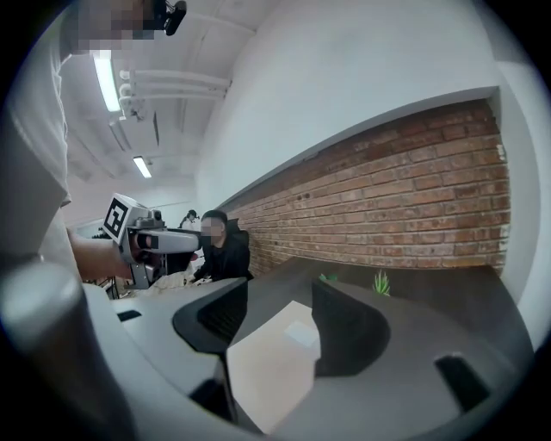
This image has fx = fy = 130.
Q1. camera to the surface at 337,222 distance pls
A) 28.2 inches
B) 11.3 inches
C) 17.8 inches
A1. A

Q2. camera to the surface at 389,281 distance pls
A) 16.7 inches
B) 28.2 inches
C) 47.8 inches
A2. A

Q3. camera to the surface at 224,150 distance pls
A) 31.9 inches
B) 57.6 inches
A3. B

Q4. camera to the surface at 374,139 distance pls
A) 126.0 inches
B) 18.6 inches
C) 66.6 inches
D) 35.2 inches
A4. B

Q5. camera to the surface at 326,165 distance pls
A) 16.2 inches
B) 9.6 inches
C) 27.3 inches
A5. C

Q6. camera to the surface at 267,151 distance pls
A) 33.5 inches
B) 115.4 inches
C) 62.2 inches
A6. A

